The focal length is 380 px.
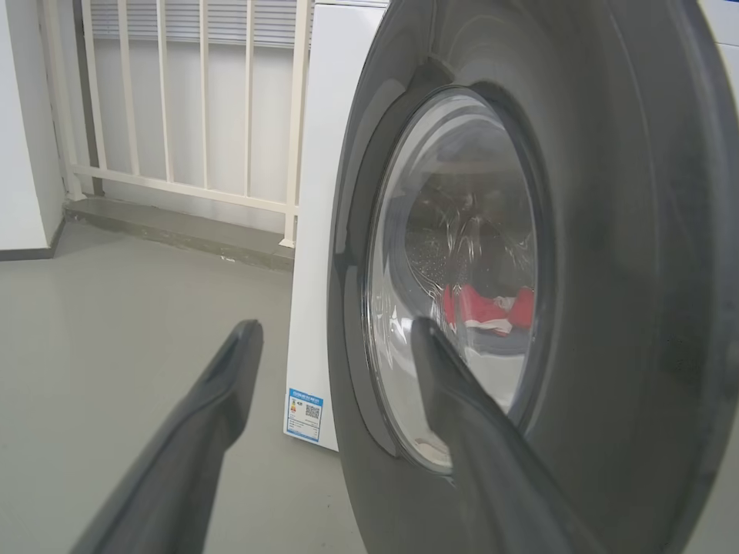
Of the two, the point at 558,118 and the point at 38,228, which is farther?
the point at 38,228

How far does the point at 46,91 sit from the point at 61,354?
1.087 metres

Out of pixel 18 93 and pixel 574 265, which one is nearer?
pixel 574 265

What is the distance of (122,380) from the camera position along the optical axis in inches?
30.40

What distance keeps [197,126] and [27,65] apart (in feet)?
1.885

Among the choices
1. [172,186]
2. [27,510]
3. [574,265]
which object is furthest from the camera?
[172,186]

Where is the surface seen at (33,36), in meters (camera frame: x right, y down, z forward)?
(-1.148, -0.829, 1.118)

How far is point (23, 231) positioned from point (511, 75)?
65.33 inches

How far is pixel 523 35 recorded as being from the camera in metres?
0.140

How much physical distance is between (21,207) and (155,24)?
0.787 m

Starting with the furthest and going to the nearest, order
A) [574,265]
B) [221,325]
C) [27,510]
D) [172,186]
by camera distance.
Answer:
[172,186] → [221,325] → [27,510] → [574,265]

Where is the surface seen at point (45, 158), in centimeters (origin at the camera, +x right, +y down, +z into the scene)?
(-119.2, -43.6, 124.1)

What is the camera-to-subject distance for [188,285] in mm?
1203

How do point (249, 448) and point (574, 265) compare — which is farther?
point (249, 448)

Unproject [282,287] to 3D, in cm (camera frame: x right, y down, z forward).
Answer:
(-30.1, 3.9, 128.1)

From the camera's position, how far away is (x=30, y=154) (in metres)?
1.130

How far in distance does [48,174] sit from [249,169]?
2.547ft

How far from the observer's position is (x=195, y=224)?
148.8 cm

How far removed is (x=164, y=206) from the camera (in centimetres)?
154.1

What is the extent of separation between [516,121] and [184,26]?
1.423 meters

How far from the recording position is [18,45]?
102.8cm

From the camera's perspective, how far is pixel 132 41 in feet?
3.969

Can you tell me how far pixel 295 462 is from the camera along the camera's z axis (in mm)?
672
